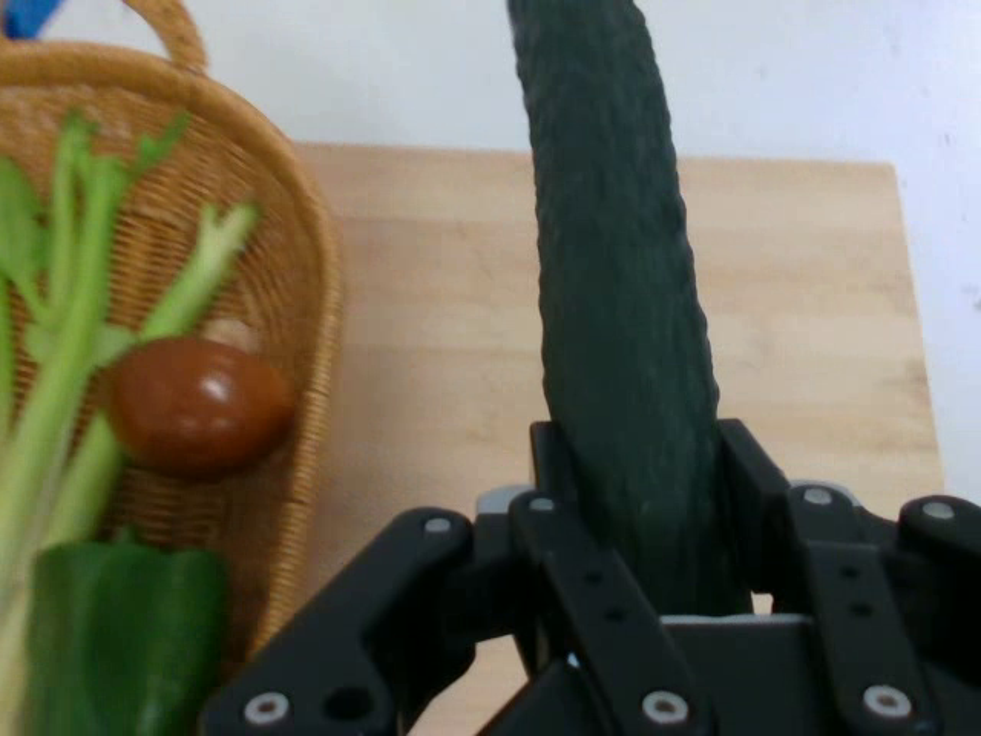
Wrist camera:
**Question:** The red-brown vegetable: how wide?
**Answer:** ~7.5 cm

**Question:** Figure out whether the green pepper or the basket is nearer the camera.
**Answer:** the green pepper

**Question:** how far away is the cucumber from the camera in this shot
**Answer:** ~17.2 cm

**Question:** Give an estimate of the distance between the green pepper at column 127, row 614 and the basket at column 250, row 517.
**Answer:** ~8.1 cm

